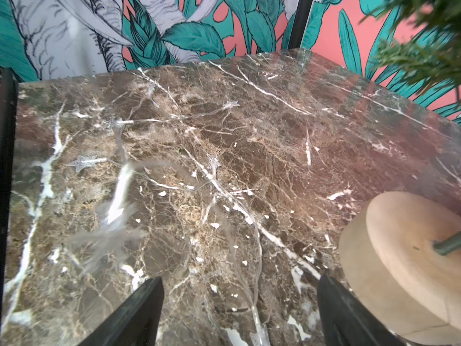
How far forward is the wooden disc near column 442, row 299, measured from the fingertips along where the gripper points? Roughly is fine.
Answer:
2 cm
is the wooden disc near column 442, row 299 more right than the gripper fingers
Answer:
yes
